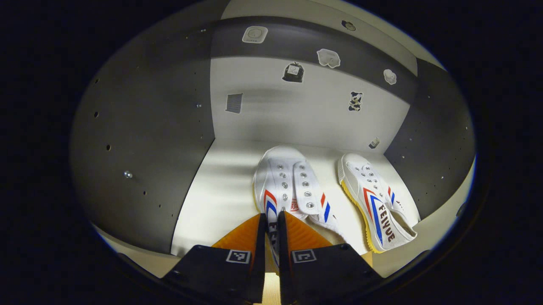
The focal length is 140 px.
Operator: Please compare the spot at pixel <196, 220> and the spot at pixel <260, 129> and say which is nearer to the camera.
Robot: spot at pixel <196, 220>
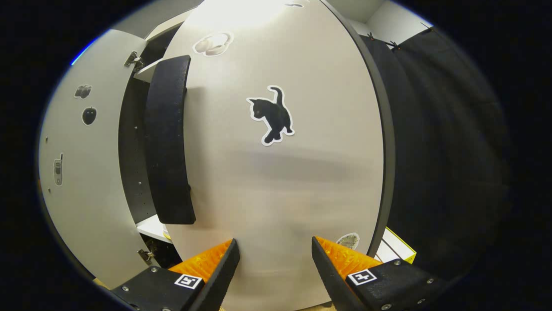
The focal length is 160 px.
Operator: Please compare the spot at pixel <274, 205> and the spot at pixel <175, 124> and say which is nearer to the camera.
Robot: spot at pixel <175, 124>
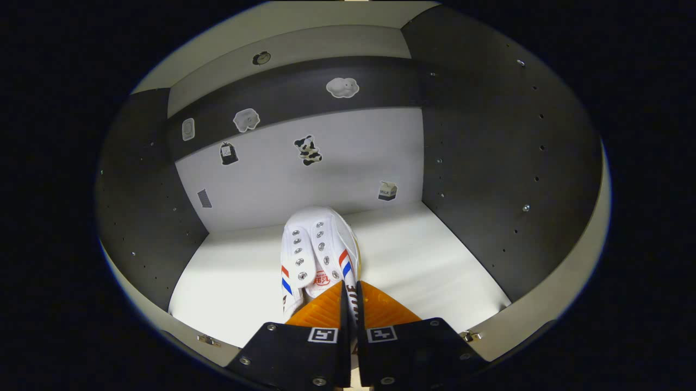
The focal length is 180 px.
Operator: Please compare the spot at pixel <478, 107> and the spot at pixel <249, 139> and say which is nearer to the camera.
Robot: spot at pixel <478, 107>
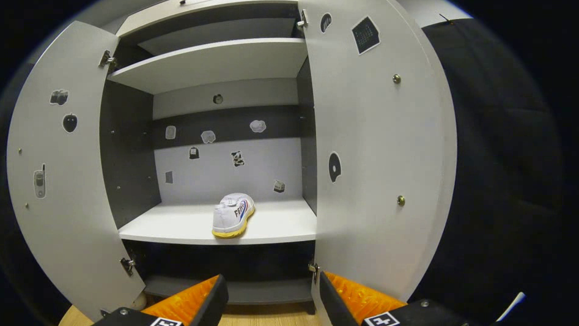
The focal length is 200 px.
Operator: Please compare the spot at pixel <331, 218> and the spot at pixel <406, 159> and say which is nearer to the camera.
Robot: spot at pixel <406, 159>
